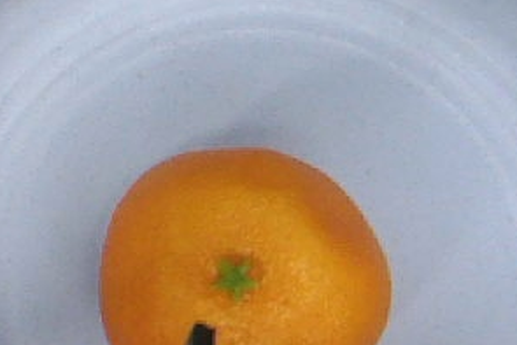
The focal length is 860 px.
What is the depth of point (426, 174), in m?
0.267
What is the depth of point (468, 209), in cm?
26.5
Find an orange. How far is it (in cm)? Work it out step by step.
Pixel: (235, 240)
Endpoints: (104, 244), (384, 321)
Size in pixels = √((384 - 104)² + (321 - 244)²) = 290 px
Physical size ≈ 7.3 cm
Distance = focal length · physical size / size in pixels = 860 · 7.3 / 290 = 21.6 cm
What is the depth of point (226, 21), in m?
0.270
